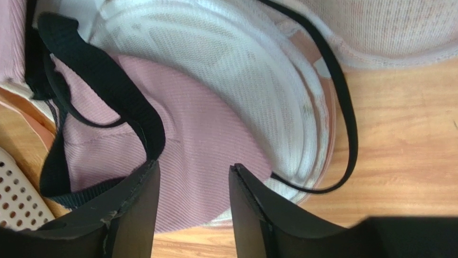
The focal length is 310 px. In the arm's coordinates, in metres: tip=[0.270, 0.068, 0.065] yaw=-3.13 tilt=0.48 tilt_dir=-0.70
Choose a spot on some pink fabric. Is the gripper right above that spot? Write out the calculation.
Pink fabric: at (210, 142)
Going straight down, the gripper lands at: (210, 137)
Error right in the picture: about 0.000 m
Error up in the picture: about -0.004 m
Picture right, in the arm's axes = (cos(yaw), sin(yaw)) = (cos(-3.13), sin(-3.13)) = (-1.000, -0.012)
Picture up, in the arm's axes = (-sin(yaw), cos(yaw)) = (0.012, -1.000)
Move = error right * picture right + error up * picture up = 0.000 * (-1.000, -0.012) + (-0.004) * (0.012, -1.000) = (0.000, 0.004) m
New position = tip + move = (0.270, 0.068) + (0.000, 0.004) = (0.270, 0.072) m
Length of the move = sqrt(0.000^2 + 0.004^2) = 0.004 m
Lined up (within 0.02 m)? 0.004 < 0.02, so yes
